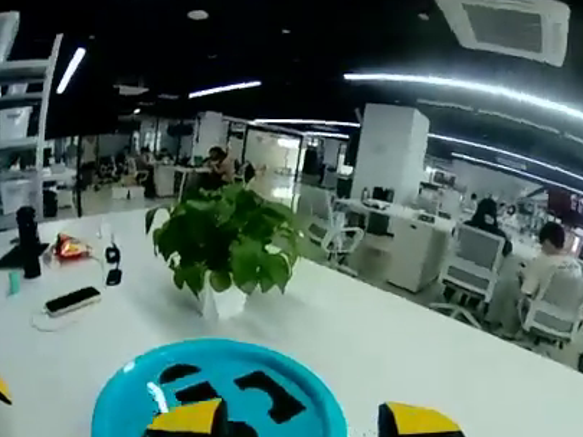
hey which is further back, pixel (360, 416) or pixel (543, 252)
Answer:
pixel (543, 252)
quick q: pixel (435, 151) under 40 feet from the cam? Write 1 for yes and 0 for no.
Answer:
1
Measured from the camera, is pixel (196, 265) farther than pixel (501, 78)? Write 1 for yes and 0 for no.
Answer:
0
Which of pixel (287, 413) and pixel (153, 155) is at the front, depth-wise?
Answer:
pixel (287, 413)
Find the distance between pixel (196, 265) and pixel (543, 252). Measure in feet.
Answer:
7.7
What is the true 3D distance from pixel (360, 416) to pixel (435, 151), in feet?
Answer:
18.9
